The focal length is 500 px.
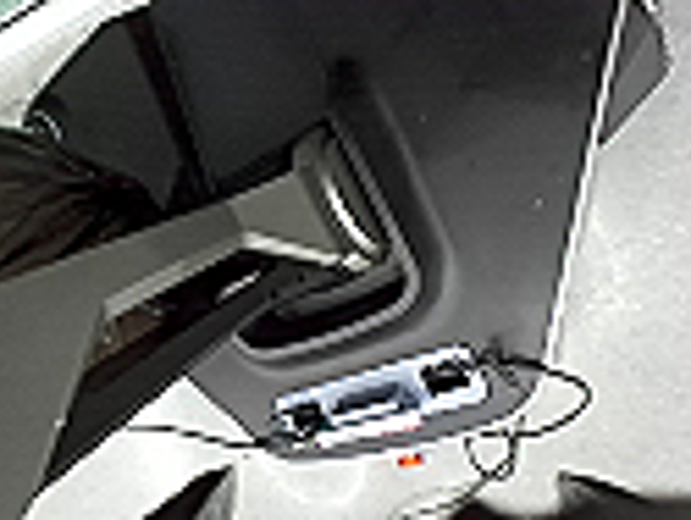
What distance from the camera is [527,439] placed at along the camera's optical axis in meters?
0.810

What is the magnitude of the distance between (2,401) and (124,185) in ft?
0.829

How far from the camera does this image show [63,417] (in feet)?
0.581

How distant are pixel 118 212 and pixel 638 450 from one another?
75.6 centimetres

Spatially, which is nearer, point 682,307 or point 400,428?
point 400,428

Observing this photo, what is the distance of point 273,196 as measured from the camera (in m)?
0.335

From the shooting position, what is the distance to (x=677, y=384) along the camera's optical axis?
0.690m

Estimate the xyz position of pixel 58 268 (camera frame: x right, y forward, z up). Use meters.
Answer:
(-0.114, 0.195, -0.003)

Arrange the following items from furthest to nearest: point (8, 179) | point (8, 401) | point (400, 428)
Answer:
point (400, 428), point (8, 179), point (8, 401)

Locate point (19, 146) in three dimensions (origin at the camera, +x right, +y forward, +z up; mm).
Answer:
(-231, 347, 81)

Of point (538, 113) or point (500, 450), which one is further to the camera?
point (500, 450)

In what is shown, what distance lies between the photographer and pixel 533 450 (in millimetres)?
803

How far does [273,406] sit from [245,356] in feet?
0.242

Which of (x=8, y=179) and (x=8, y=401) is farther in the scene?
(x=8, y=179)

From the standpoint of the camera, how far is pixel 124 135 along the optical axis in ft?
1.825

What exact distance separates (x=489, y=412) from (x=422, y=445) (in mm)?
80

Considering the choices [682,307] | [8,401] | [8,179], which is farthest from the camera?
[682,307]

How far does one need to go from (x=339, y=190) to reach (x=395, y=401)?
0.219 metres

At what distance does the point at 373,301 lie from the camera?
45.4cm

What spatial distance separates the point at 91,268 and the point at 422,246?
282 mm

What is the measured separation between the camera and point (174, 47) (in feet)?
1.692

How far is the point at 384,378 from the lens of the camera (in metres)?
0.484

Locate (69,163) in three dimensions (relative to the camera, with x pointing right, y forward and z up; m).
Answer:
(-0.204, 0.362, 0.071)
